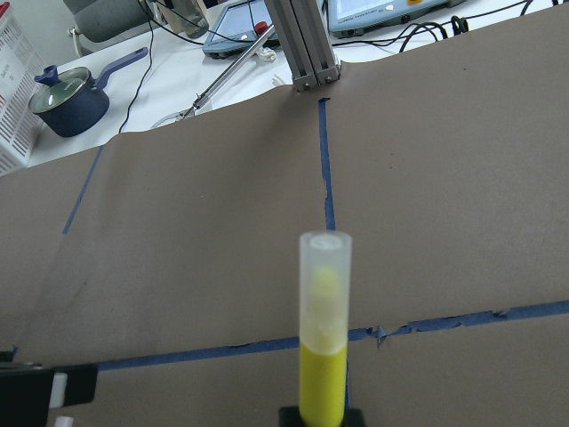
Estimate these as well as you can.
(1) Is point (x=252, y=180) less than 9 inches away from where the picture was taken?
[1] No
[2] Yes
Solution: 1
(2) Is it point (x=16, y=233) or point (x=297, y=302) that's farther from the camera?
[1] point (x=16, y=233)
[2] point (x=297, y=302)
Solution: 1
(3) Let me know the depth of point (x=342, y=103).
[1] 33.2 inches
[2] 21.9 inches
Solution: 2
